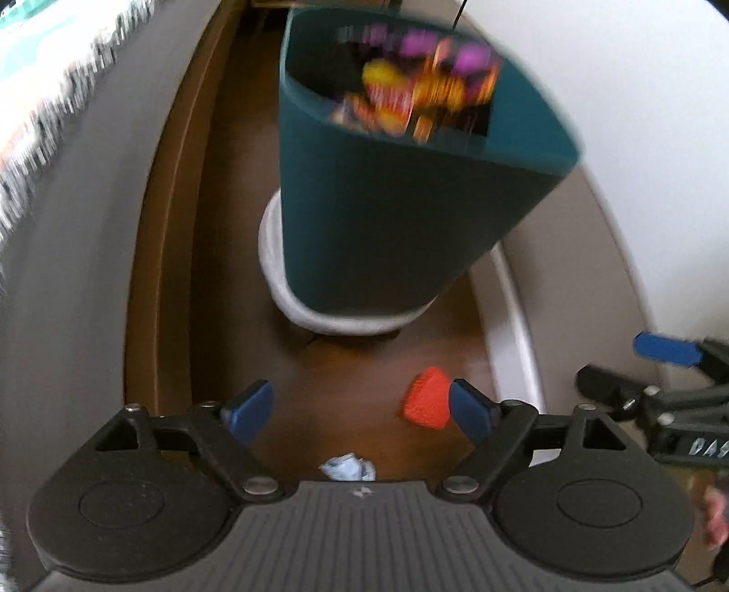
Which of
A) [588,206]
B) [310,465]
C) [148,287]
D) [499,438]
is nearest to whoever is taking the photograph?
[499,438]

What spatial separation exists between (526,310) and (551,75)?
399 millimetres

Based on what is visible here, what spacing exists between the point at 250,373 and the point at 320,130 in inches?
18.23

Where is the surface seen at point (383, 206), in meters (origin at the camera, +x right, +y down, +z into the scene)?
(0.015, -0.058, 0.203)

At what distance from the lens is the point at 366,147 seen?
0.156 meters

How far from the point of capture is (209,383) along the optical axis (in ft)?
1.688

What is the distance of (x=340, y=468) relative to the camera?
481 mm

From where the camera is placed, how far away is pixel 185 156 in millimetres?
364

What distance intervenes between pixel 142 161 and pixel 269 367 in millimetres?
378

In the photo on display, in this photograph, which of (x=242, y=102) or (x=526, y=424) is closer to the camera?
(x=526, y=424)

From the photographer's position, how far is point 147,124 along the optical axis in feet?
0.898

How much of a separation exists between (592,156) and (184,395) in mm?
585

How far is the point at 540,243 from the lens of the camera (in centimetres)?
48.2

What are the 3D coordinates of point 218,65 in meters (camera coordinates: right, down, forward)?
(-0.269, -0.448, 0.490)

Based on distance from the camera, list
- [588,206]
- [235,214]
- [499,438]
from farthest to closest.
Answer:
[235,214], [588,206], [499,438]

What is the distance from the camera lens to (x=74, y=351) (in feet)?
0.531

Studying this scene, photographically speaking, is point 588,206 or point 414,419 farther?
point 414,419

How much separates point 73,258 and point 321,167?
0.175 metres

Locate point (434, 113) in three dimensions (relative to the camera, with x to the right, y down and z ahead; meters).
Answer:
(0.050, -0.125, 0.198)

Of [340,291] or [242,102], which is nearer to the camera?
[340,291]

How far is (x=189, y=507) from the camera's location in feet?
0.157

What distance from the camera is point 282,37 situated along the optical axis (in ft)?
3.058

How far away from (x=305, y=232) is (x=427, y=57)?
0.154 m
